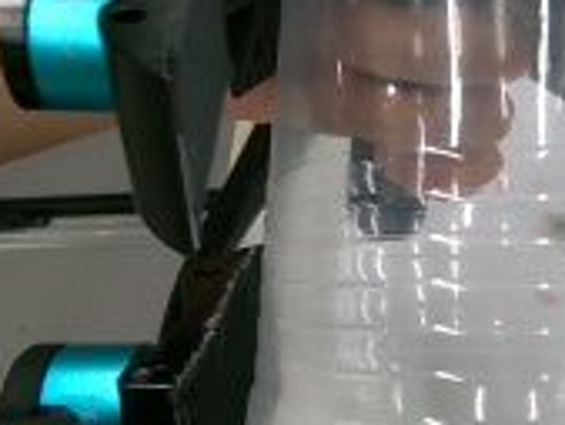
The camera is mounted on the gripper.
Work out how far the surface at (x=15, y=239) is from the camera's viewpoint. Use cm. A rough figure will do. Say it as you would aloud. Two hundred five centimetres.
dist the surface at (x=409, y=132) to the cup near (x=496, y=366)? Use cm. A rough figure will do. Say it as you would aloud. Three centimetres.
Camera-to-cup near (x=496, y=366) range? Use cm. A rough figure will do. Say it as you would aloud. Eight centimetres.
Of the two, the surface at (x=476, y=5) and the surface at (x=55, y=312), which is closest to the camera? The surface at (x=476, y=5).
